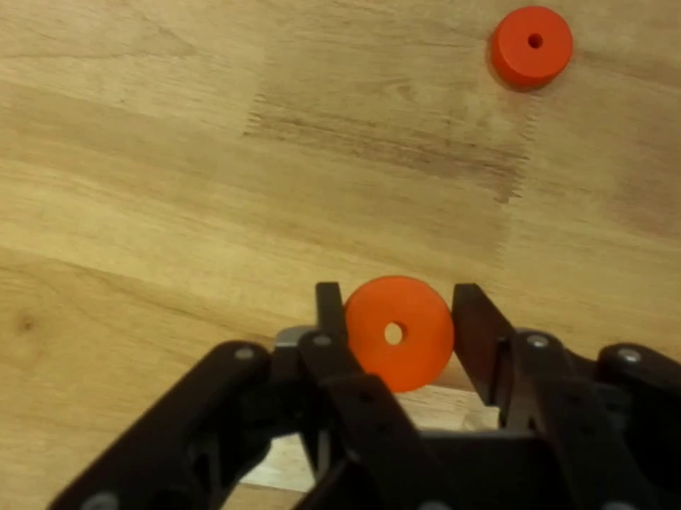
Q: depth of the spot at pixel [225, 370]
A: It's 4.3 in away.
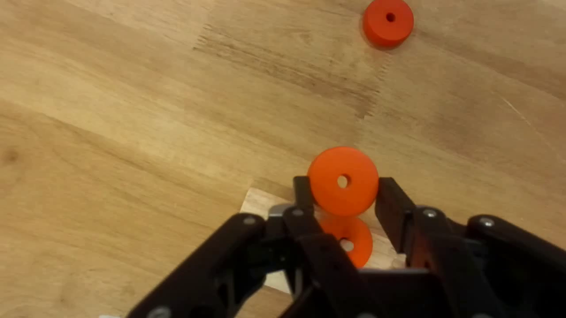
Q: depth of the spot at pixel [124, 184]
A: It's 8.2 in away.
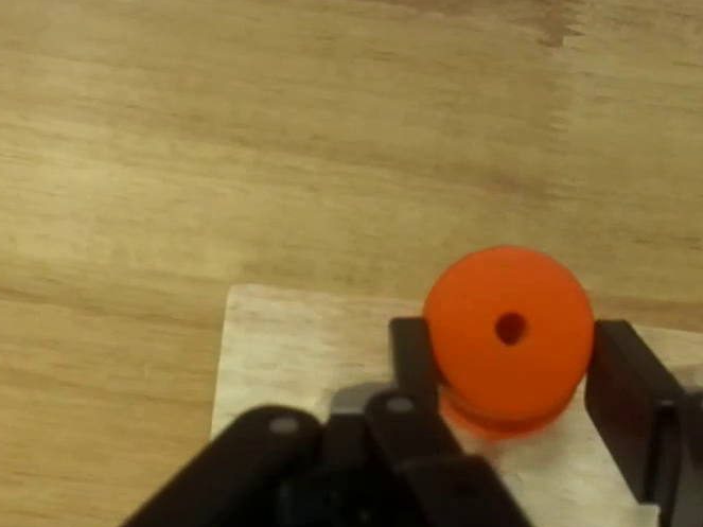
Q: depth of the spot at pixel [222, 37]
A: It's 8.3 in away.
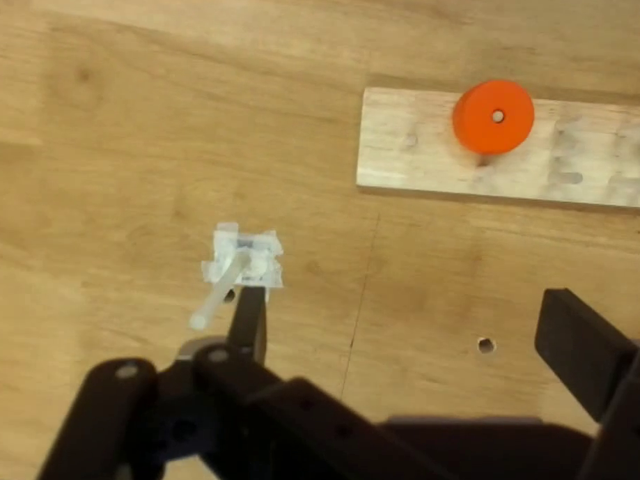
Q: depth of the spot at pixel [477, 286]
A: It's 12.0 in away.
